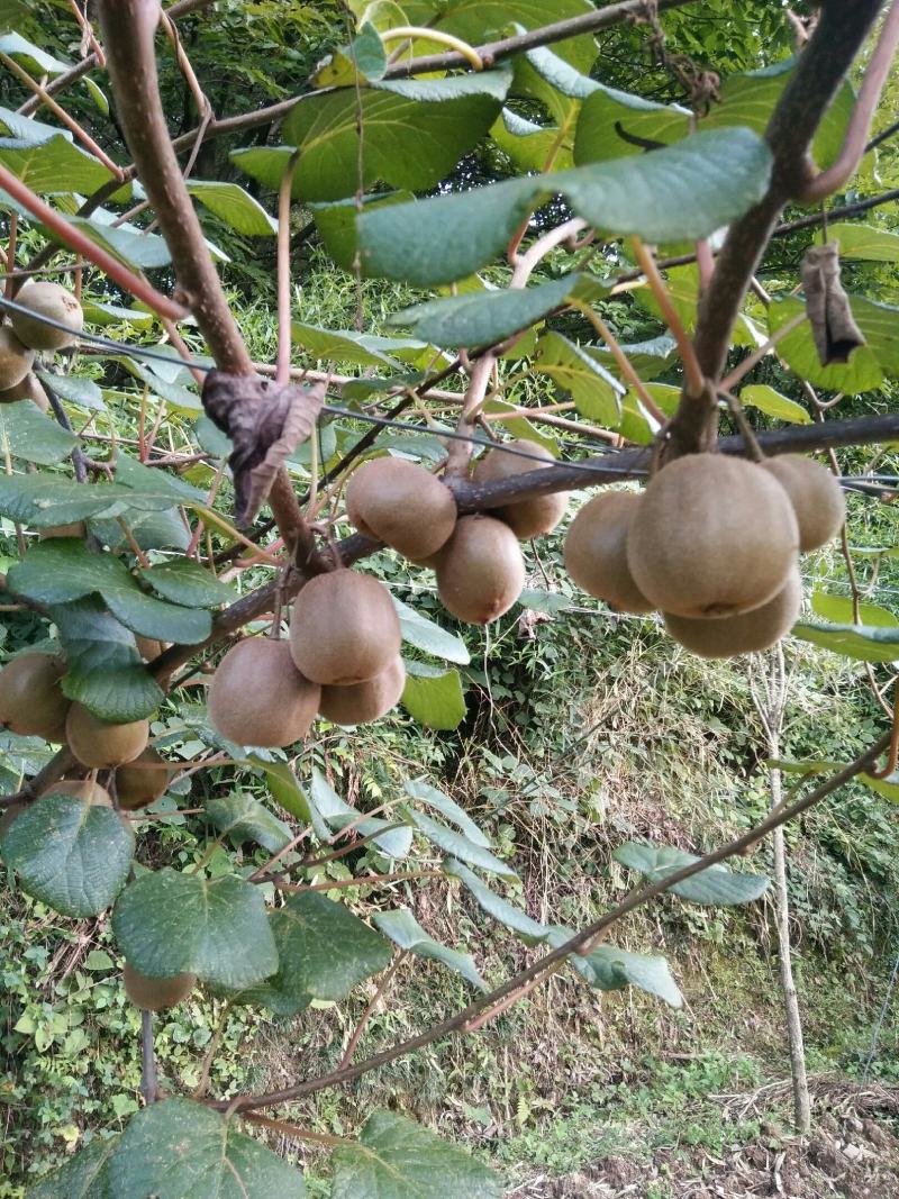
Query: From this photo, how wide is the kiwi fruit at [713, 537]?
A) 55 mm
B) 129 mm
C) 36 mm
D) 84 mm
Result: A
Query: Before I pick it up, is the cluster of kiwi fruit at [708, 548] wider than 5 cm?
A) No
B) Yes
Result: B
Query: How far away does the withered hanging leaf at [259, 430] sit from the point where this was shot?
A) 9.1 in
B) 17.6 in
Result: B
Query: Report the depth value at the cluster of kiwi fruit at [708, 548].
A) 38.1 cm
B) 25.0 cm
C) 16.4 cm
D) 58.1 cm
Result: A
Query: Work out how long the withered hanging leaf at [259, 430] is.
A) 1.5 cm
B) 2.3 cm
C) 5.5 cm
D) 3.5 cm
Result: C
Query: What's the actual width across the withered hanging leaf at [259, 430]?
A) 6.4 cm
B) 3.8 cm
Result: B
